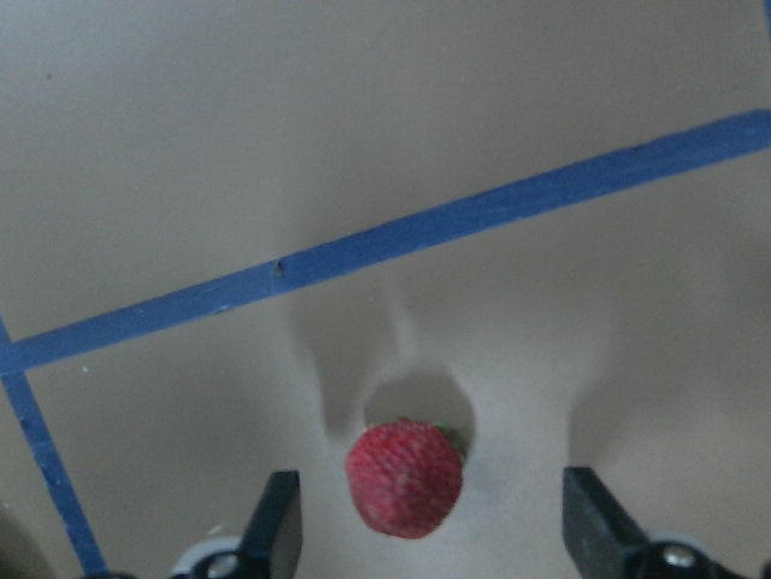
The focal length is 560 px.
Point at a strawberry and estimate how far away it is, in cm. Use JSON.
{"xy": [402, 465], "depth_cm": 14.9}
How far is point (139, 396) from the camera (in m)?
0.177
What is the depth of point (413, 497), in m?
0.147
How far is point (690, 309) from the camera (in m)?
0.144
